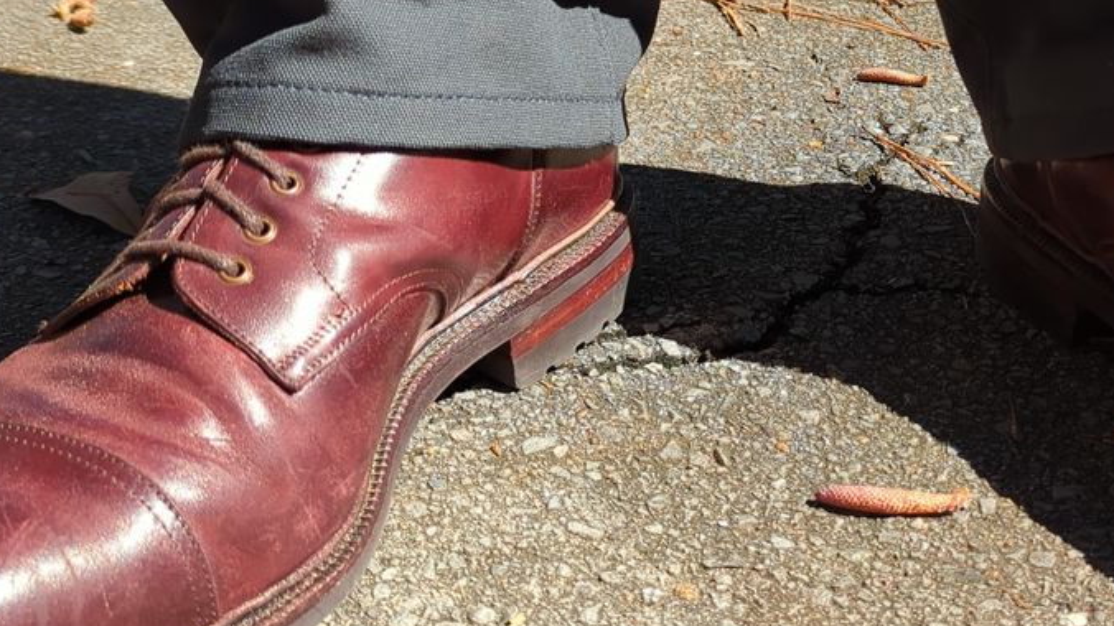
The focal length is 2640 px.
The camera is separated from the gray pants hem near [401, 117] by 771 millimetres.
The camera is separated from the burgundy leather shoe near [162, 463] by 696 millimetres.
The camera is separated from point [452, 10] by 775 millimetres.
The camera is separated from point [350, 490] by 731 millimetres.
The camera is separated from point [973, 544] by 763 millimetres.
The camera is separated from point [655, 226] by 969 millimetres.
